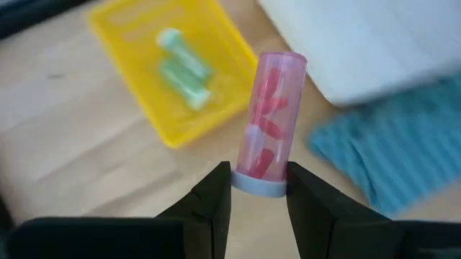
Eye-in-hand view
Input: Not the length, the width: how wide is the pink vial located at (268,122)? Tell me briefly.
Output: About 2.1 centimeters across.
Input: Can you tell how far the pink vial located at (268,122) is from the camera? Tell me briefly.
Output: It's roughly 10.5 centimeters from the lens.
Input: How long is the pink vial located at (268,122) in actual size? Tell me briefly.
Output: Roughly 6.3 centimeters.
